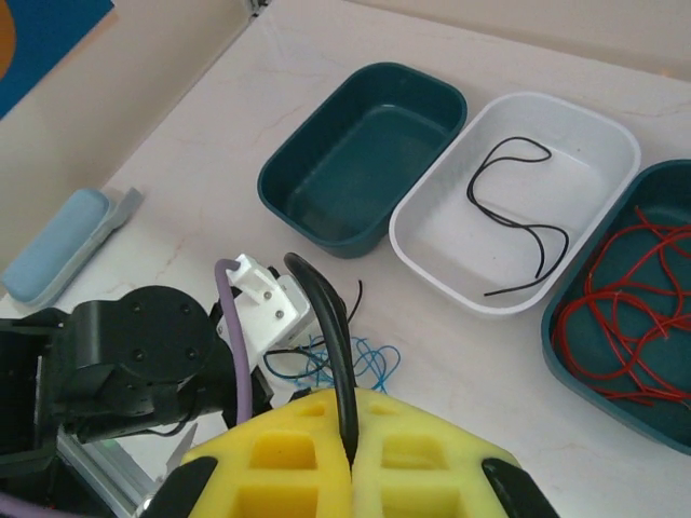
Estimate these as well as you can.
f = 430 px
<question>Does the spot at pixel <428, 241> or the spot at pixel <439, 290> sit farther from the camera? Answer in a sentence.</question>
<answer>The spot at pixel <428, 241> is deeper.</answer>
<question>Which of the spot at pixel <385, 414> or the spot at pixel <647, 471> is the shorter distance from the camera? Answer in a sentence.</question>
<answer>The spot at pixel <385, 414> sits closer.</answer>
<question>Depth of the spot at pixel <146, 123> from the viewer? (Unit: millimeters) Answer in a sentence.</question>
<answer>The spot at pixel <146, 123> sits about 728 mm away.</answer>
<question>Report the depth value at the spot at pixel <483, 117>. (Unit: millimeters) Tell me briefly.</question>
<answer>About 461 mm from the camera.</answer>
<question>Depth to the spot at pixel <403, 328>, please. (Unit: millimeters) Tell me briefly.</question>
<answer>447 mm, roughly.</answer>
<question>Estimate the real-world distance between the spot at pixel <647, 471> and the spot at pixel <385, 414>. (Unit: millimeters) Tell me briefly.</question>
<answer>Around 393 mm.</answer>
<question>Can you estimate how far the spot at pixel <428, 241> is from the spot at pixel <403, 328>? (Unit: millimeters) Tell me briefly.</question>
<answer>~103 mm</answer>
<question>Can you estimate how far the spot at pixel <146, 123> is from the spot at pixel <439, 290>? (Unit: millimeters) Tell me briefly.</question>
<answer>Looks like 602 mm.</answer>
